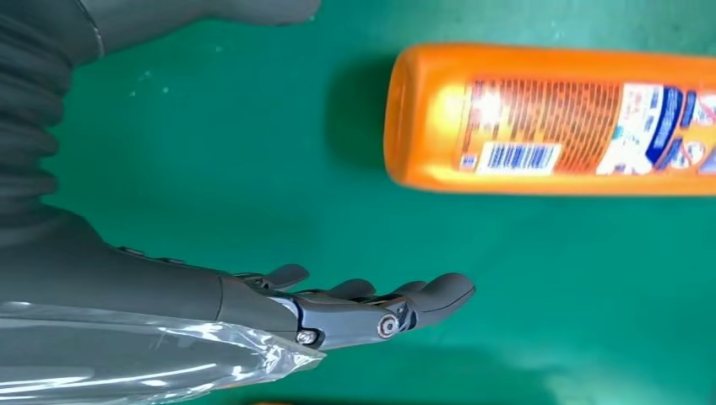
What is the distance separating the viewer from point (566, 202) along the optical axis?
272 millimetres

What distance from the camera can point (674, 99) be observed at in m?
0.164

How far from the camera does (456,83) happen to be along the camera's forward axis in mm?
159

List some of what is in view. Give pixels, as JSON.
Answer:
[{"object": "barcode", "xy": [518, 158]}]

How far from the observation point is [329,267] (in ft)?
0.900

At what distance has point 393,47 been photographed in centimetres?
22.3

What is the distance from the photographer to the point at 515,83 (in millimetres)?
160

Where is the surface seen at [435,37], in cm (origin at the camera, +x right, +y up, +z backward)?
(4.8, 10.5, -22.3)

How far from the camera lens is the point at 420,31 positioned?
221mm

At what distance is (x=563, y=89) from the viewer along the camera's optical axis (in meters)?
0.161
